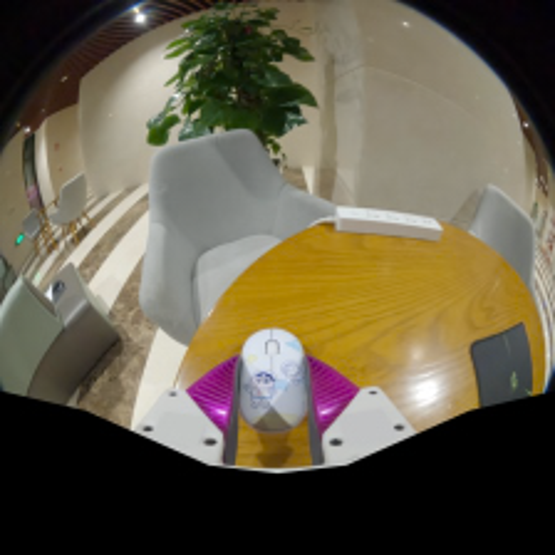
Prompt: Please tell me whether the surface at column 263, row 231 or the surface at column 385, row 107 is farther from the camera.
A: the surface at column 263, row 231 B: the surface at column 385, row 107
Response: A

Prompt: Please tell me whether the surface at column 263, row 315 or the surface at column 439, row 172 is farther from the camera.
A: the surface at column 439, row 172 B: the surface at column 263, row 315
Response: A

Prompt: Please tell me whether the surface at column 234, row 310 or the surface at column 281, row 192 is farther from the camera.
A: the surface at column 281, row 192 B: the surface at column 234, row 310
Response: A

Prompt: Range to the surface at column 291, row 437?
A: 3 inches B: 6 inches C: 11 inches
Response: B

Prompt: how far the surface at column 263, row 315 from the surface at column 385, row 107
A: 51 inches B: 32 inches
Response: B

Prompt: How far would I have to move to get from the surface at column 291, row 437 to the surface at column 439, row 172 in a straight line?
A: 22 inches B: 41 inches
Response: B

